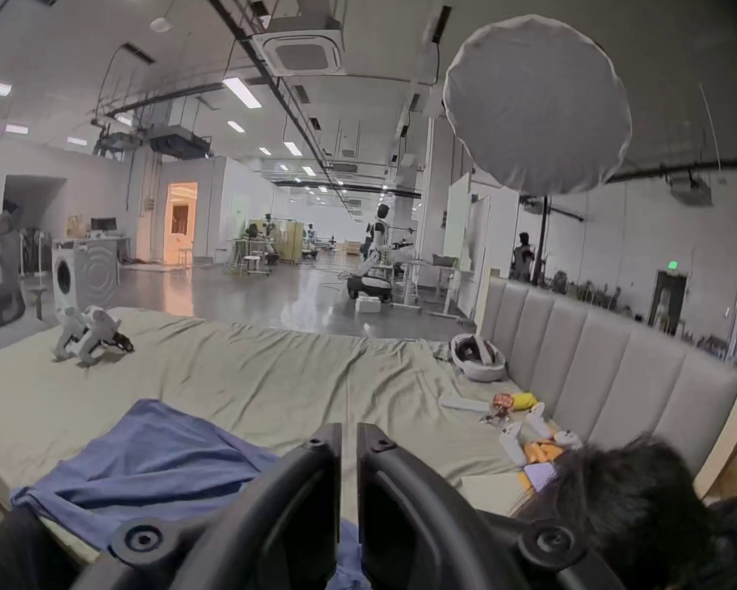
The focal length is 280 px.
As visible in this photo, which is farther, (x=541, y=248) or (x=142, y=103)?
(x=142, y=103)

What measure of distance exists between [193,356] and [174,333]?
26.2 centimetres

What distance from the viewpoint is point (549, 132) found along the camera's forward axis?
2.981 ft

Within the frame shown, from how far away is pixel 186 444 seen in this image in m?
0.43

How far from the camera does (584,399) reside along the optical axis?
1.845 ft

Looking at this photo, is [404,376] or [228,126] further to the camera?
[228,126]

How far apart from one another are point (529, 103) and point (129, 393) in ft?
5.54

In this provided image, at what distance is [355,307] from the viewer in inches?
159.98

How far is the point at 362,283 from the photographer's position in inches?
170.55

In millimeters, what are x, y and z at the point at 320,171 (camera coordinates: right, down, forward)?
(-1324, -3521, 7474)

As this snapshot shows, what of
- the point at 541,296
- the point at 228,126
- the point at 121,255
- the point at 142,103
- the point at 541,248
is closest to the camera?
the point at 541,296

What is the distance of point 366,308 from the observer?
3786 mm

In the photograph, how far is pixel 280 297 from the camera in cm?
423.7

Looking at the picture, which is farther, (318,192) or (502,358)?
(318,192)

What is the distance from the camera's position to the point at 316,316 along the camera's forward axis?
134.46 inches

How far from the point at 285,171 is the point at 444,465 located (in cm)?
820.8

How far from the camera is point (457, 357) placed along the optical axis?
1003 millimetres

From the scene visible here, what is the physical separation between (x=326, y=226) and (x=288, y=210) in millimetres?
1147

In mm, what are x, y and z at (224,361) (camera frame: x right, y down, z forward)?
(-469, 214, 823)

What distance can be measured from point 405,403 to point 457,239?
3779 millimetres

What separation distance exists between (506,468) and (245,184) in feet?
27.00

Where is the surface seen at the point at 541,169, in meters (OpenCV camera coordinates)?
(0.787, -0.570, 1.052)

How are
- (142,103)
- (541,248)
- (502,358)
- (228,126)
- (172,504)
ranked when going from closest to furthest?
(172,504)
(502,358)
(541,248)
(142,103)
(228,126)
